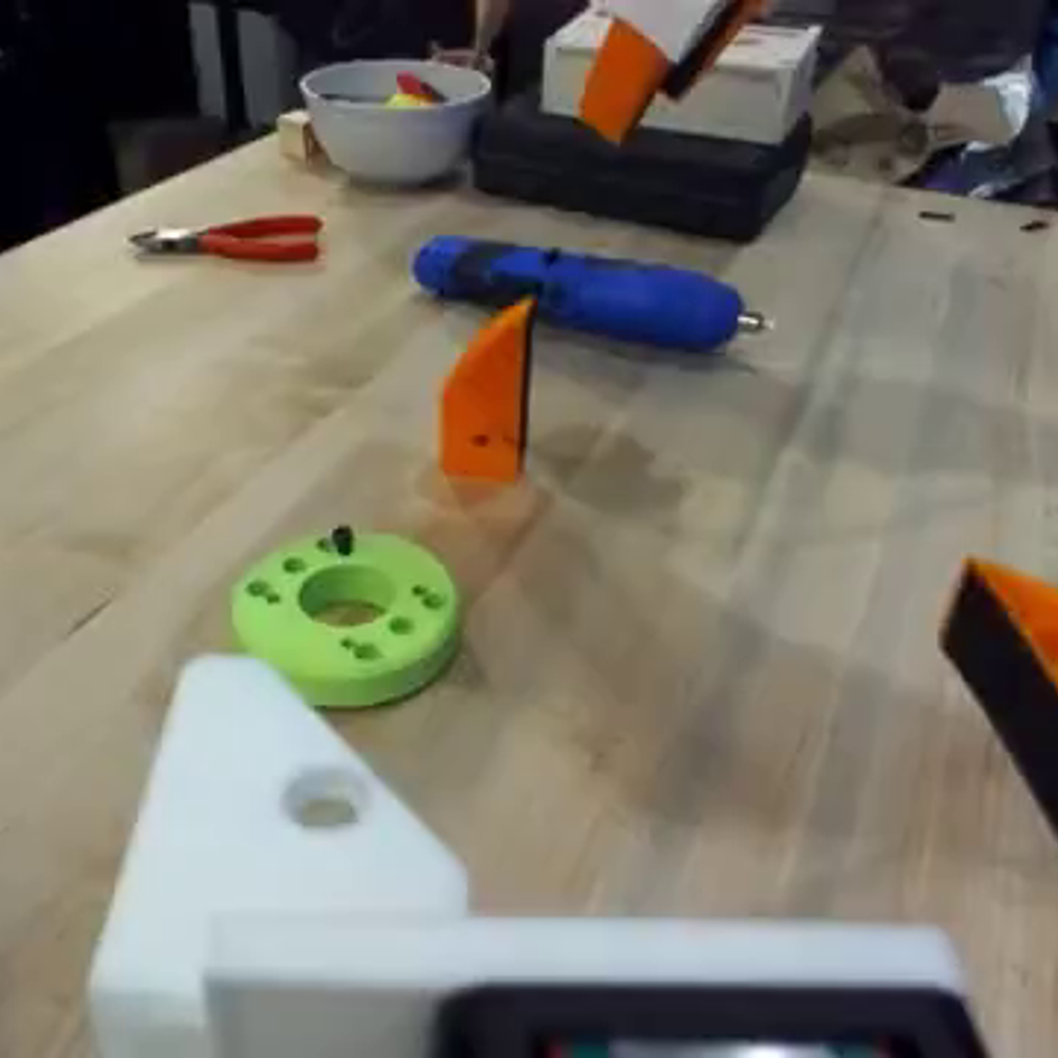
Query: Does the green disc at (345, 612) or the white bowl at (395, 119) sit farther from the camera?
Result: the white bowl
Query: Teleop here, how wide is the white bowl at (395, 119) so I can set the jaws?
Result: approximately 12.3 centimetres
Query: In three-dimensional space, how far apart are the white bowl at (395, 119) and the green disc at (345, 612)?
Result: approximately 50.4 centimetres
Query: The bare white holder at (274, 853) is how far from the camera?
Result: approximately 12.7 centimetres
